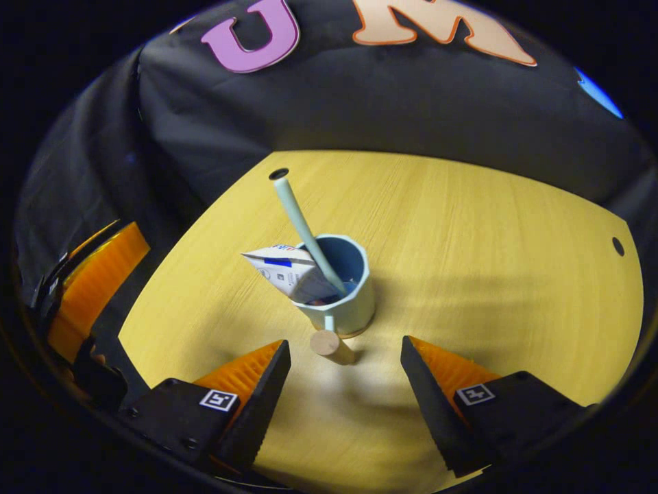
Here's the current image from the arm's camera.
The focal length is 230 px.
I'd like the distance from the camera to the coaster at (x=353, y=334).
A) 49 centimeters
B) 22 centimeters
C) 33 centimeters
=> B
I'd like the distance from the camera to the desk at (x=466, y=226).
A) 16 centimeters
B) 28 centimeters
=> B
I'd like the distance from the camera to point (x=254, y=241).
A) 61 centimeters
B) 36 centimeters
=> B
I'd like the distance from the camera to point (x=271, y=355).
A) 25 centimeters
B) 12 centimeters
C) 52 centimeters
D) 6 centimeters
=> B
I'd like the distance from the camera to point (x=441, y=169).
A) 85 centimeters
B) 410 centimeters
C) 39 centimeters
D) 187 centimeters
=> C
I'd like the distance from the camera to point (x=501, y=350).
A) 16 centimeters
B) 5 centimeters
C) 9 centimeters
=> A
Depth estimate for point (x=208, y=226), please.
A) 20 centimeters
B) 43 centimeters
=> B
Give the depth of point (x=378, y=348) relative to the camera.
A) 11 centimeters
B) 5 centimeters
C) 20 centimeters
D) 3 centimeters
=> C
